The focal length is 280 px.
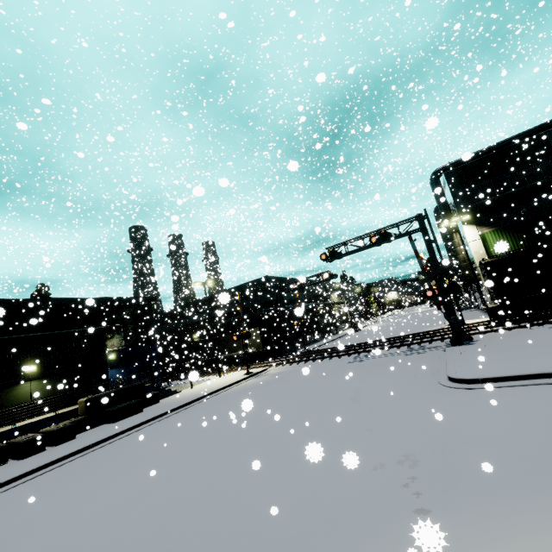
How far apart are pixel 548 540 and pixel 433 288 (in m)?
15.9

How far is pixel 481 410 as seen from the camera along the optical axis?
27.1 feet

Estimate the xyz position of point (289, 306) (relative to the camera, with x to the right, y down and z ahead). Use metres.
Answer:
(1.90, 4.35, 39.25)

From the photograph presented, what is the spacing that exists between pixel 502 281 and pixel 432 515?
2258 cm

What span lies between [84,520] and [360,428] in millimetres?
7979

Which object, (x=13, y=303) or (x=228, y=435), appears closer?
(x=228, y=435)

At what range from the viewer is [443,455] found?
6.37 m

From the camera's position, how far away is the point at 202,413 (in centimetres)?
1559

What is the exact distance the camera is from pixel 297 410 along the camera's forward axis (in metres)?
12.2

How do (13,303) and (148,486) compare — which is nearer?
(148,486)

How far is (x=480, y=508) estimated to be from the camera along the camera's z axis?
465cm

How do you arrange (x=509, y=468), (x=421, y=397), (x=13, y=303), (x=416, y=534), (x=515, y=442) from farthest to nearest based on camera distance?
(x=13, y=303), (x=421, y=397), (x=515, y=442), (x=509, y=468), (x=416, y=534)

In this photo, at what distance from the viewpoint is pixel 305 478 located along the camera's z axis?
22.1 ft

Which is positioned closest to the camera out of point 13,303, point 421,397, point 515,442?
point 515,442

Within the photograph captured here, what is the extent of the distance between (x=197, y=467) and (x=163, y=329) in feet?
148

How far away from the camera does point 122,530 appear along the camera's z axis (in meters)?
6.32

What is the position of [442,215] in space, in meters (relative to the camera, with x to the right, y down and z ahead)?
(17.38, -6.36, 28.89)

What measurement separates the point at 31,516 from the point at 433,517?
10.7m

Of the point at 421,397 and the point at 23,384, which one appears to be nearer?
the point at 421,397

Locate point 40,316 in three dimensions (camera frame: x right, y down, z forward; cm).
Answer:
(-2129, 362, 2491)

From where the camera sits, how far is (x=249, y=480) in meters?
7.22

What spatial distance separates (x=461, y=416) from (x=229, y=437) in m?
8.00

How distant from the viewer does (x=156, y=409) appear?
18.5 m
